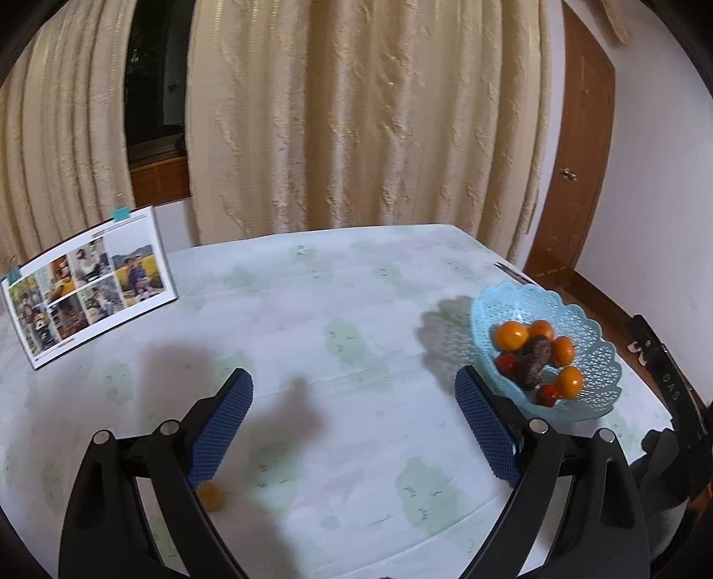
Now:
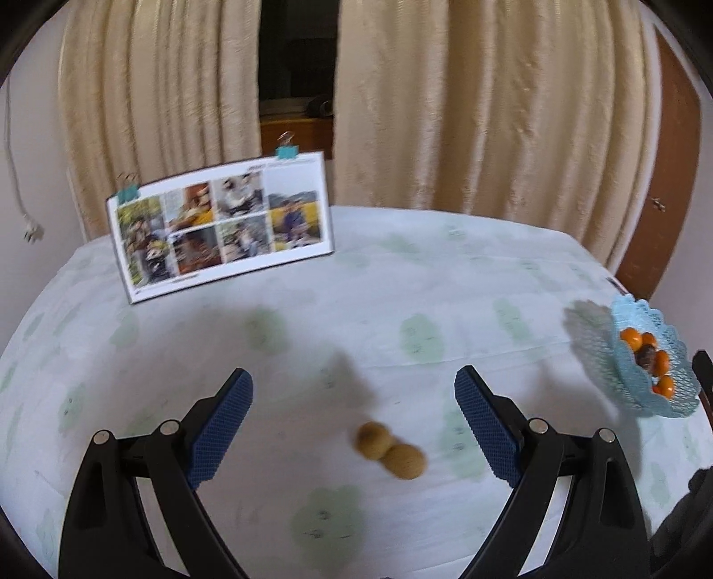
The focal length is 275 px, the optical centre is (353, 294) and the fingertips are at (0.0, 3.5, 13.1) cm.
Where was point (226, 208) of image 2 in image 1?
[82, 275]
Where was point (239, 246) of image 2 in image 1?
[98, 307]
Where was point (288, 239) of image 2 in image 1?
[136, 294]
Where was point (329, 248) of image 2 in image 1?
[173, 295]
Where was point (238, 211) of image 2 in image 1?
[91, 276]
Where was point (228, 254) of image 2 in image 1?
[92, 316]
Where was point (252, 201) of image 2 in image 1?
[100, 265]
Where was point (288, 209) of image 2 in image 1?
[130, 266]
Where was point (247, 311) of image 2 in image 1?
[105, 367]
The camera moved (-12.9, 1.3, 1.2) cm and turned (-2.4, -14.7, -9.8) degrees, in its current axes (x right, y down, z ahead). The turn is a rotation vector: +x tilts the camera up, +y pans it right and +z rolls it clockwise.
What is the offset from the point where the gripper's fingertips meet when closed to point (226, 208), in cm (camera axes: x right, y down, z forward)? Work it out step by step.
Same point in image 1: (82, 275)
Lens distortion: too large to triangulate
Depth by eye ≈ 29.8 cm
Right of the camera ≈ -15.5 cm
Down from the camera ≈ -10.5 cm
From the fingertips = (right, down, depth) − fingertips = (-15.5, -10.5, 29.8) − (0.0, 3.5, 13.1) = (-15.5, -14.0, 16.7) cm
Would closing now pinch that exact spot? no
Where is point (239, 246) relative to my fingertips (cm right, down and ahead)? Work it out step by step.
Same point in image 1: (98, 307)
Lens distortion: too large to triangulate
Depth by eye ≈ 32.1 cm
Right of the camera ≈ -14.4 cm
Down from the camera ≈ -6.0 cm
From the fingertips = (right, down, depth) − fingertips = (-14.4, -6.0, 32.1) − (0.0, 3.5, 13.1) = (-14.4, -9.5, 19.0) cm
Would closing now pinch that exact spot? no
